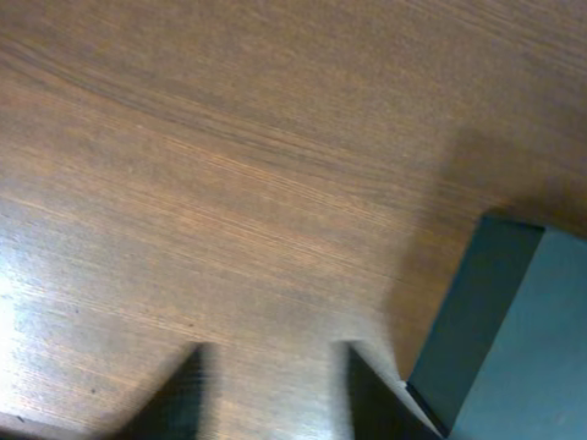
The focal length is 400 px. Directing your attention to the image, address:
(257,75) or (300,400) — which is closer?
(257,75)

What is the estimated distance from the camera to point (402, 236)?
0.373 meters

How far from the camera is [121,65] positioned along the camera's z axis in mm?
326

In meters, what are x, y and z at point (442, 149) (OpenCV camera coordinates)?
(0.135, -0.064, 0.367)

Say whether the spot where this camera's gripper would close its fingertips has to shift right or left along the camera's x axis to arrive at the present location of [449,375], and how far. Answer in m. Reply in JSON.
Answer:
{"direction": "right", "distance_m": 0.135}

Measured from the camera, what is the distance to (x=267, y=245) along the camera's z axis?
0.359 meters

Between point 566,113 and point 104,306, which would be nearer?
point 104,306

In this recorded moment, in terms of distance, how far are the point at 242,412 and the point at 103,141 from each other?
281 millimetres

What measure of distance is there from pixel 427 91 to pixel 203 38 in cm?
20.0

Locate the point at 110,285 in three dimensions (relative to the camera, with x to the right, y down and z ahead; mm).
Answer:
(-164, 59, 348)

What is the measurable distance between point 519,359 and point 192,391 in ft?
1.011

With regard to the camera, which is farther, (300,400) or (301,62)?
(300,400)

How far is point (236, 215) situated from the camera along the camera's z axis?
35.3cm

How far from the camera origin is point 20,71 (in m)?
0.317

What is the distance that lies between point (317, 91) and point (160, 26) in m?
0.142

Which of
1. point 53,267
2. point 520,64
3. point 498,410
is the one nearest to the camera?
point 498,410

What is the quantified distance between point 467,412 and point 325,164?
230 millimetres

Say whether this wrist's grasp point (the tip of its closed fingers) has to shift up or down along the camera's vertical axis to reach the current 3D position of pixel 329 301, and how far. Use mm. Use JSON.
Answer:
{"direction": "down", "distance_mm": 42}

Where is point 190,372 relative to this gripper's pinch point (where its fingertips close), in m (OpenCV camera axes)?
(-0.016, -0.004, -0.018)

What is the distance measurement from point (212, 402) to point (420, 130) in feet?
1.046

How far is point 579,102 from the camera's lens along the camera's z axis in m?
0.376

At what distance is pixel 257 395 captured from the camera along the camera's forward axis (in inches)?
14.86

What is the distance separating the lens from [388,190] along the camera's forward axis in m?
0.366

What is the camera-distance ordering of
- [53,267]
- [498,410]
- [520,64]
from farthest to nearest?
[520,64] → [53,267] → [498,410]

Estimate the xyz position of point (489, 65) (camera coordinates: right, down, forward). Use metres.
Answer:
(0.176, -0.139, 0.362)

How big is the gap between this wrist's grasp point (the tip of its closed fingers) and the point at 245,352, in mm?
293

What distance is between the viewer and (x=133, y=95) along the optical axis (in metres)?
0.330
